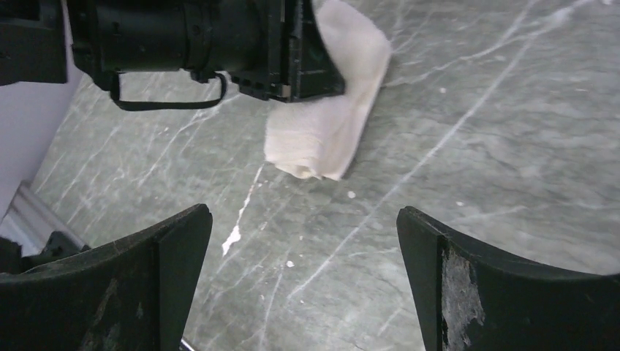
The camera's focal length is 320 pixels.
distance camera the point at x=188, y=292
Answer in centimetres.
12.3 cm

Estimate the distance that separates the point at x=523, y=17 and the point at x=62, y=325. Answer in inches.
14.4 in

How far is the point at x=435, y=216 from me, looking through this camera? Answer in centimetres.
27.4 cm

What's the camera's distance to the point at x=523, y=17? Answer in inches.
11.1 in

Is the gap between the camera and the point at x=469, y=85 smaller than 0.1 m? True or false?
false

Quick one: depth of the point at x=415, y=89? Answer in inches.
12.2 in

